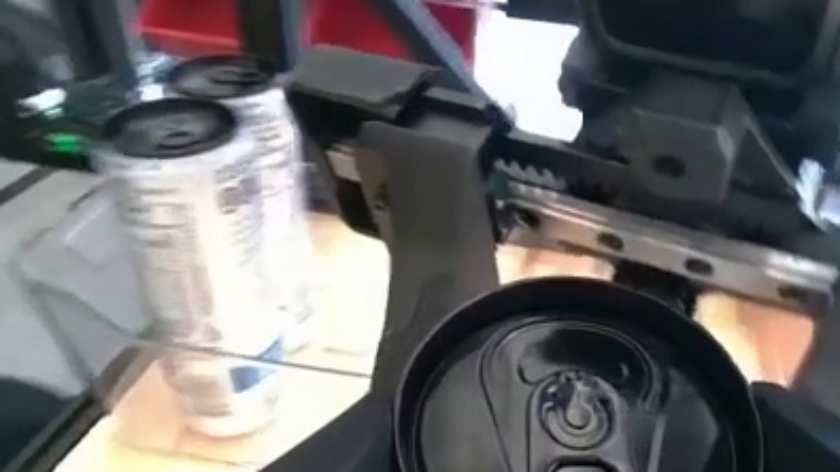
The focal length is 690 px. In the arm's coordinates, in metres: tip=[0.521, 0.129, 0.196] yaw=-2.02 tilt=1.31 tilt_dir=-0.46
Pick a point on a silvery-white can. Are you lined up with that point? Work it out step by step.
Silvery-white can: at (230, 79)
Going straight down, the gripper lands at: (576, 416)
Error right in the picture ≈ -0.139 m
Error up in the picture ≈ 0.237 m
Picture right, in the arm's axes = (cos(yaw), sin(yaw)) = (cos(-2.02), sin(-2.02)) = (-0.434, -0.901)
Picture up, in the arm's axes = (-sin(yaw), cos(yaw)) = (0.901, -0.434)
Move = error right × picture right + error up × picture up = -0.139 × (-0.434, -0.901) + 0.237 × (0.901, -0.434) = (0.274, 0.022) m
Goal = tip + move = (0.521, 0.129) + (0.274, 0.022) = (0.795, 0.151) m
Distance to move = √(0.274² + 0.022²) = 0.275 m
Lined up (within 0.02 m)? 0.275 ≥ 0.02, so no
